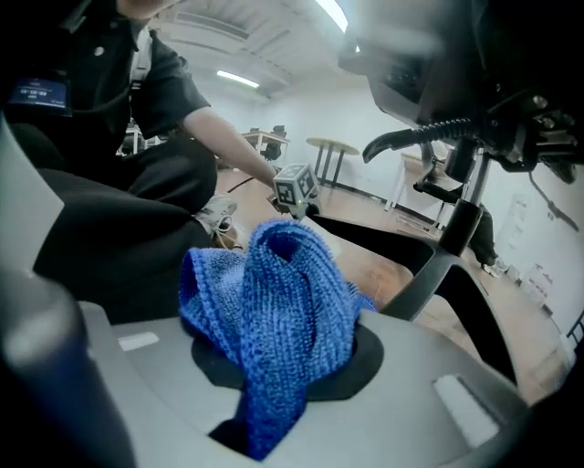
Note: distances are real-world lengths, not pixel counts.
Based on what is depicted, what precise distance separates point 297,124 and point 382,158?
2101 millimetres

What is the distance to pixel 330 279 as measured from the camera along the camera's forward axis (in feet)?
0.213

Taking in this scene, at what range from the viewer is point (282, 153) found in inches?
125.83

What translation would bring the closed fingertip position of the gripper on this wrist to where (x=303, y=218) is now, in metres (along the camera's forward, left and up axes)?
(0.249, -0.043, 0.084)

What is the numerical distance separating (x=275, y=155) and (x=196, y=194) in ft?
11.189

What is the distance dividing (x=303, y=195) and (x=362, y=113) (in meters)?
3.163

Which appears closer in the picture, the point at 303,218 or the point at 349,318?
the point at 349,318

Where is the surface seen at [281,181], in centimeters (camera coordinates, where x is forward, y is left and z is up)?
(29.2, 1.7, 10.5)

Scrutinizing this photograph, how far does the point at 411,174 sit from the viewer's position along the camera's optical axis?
1724 millimetres

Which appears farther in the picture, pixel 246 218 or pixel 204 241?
pixel 246 218

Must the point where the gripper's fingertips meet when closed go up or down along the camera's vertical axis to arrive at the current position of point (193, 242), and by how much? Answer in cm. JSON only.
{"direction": "up", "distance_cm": 3.1}

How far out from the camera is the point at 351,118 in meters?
2.205

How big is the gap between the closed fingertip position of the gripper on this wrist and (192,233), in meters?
0.202

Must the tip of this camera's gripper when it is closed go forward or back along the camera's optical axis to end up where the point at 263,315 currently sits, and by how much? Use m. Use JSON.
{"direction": "back", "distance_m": 0.048}

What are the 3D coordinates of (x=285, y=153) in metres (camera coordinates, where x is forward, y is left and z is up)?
(3.135, 0.102, 1.877)

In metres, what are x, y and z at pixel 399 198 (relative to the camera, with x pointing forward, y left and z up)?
(2.019, -1.918, 0.544)

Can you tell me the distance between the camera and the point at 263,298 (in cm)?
6.2

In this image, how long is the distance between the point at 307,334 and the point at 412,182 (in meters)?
2.813

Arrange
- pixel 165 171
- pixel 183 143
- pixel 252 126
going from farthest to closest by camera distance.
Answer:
pixel 252 126
pixel 183 143
pixel 165 171

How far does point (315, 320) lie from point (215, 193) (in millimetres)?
419

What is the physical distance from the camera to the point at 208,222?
303 mm

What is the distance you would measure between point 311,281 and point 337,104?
11.908 feet

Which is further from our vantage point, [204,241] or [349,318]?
[204,241]

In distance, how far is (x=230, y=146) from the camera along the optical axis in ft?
0.962

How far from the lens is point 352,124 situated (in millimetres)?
2238

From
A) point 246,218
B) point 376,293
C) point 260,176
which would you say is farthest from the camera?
point 246,218

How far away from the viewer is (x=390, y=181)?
2125 millimetres
